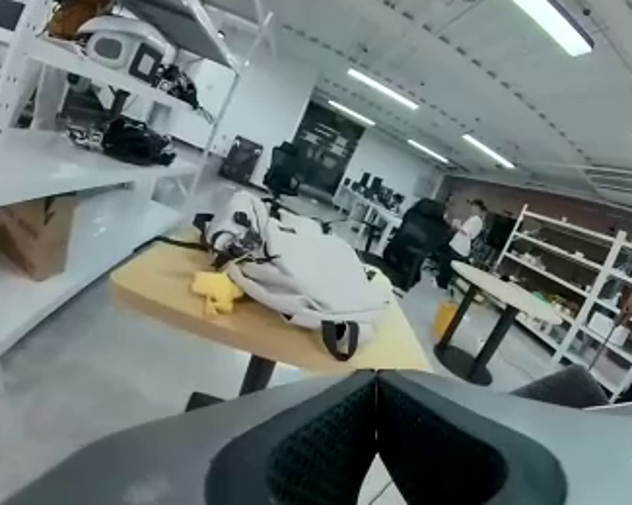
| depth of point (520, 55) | 2.11 m |
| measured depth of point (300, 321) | 0.48 m |
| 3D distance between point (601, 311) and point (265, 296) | 4.58 m |
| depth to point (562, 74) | 1.96 m |
